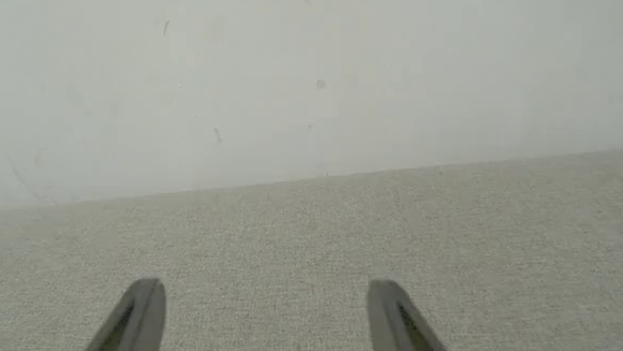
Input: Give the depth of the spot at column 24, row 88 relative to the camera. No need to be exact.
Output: About 0.58m.
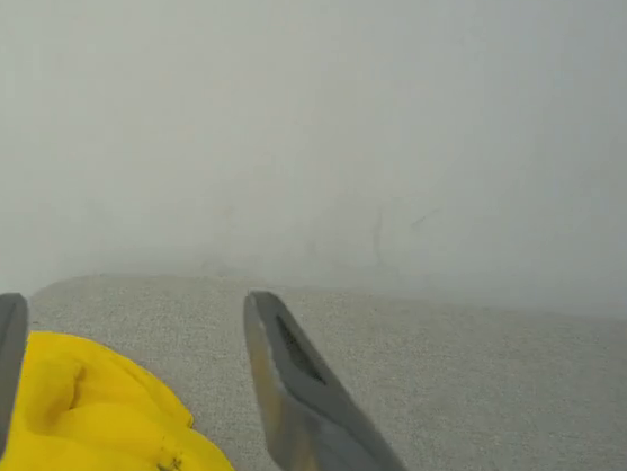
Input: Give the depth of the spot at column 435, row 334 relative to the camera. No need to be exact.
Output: About 0.41m.
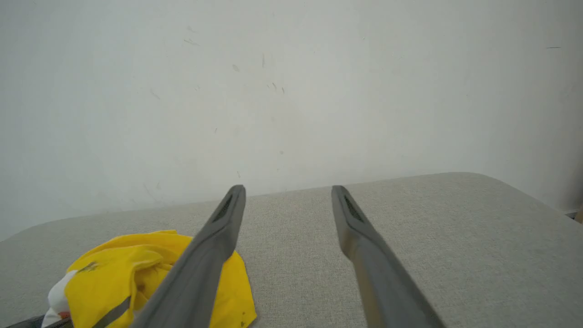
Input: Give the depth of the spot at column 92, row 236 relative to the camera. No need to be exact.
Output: About 0.39m.
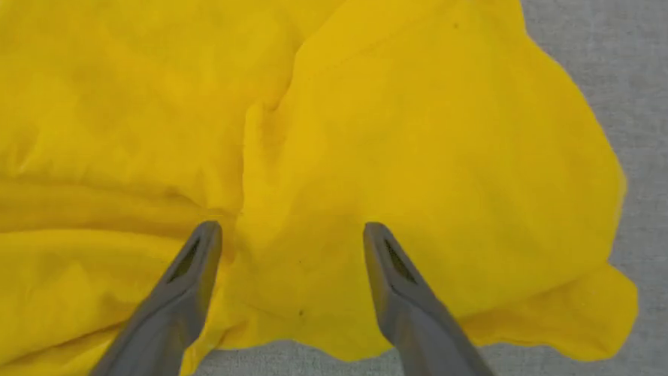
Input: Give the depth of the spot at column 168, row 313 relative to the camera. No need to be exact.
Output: About 0.07m.
